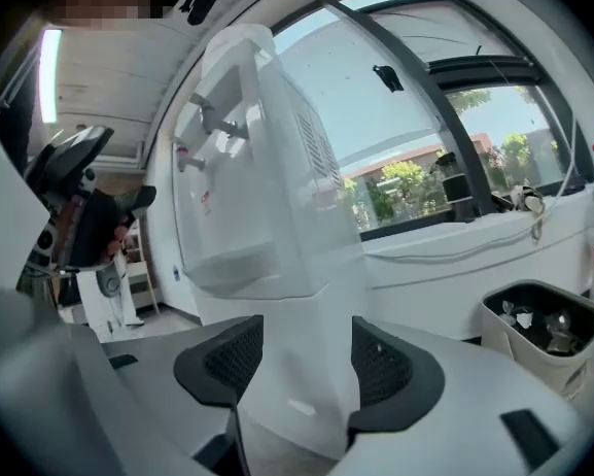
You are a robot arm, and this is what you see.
the spot at pixel (311, 212) z-depth (mm) = 171
the spot at pixel (205, 188) z-depth (mm) = 267
the spot at pixel (443, 232) z-depth (mm) = 316
